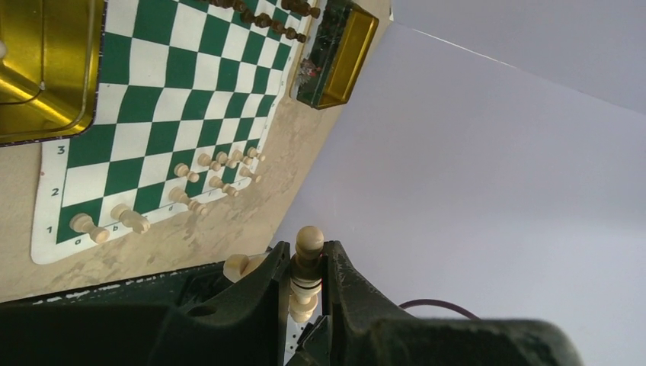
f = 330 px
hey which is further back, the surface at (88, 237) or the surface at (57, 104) surface at (88, 237)
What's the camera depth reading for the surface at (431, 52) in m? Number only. 0.906
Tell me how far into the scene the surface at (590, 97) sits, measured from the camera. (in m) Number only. 0.819
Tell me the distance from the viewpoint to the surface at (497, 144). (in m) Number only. 0.843
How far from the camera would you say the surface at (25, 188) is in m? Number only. 0.238
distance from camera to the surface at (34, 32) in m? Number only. 0.193
